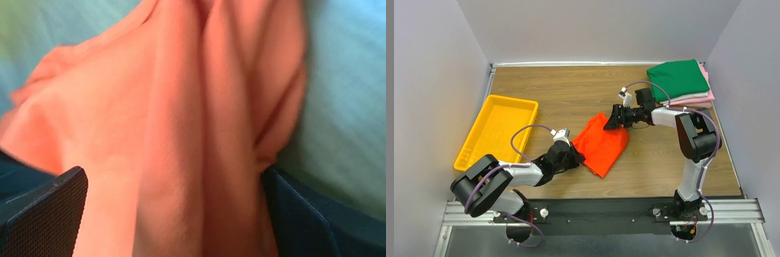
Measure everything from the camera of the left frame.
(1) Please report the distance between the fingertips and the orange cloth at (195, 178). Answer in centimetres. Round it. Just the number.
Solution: 3
